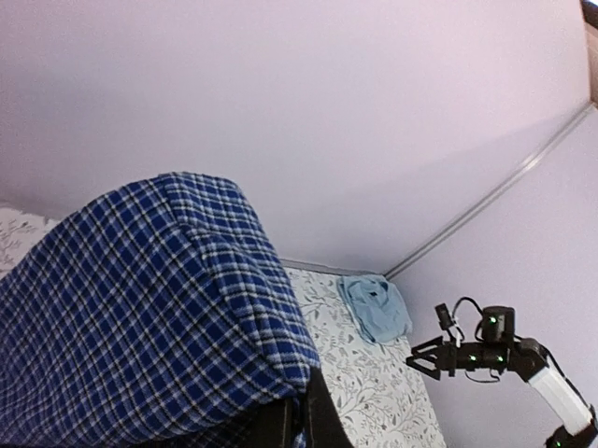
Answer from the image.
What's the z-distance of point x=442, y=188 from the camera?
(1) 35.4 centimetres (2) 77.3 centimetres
(2)
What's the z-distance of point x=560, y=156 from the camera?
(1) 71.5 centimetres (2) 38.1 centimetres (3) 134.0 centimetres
(1)
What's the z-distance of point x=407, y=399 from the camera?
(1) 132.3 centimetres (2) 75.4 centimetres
(2)
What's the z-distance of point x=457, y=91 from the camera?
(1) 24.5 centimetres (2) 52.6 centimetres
(2)
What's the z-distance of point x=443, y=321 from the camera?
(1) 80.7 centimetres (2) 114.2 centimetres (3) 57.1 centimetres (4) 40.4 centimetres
(3)
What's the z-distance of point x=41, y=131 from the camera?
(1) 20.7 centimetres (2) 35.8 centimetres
(2)
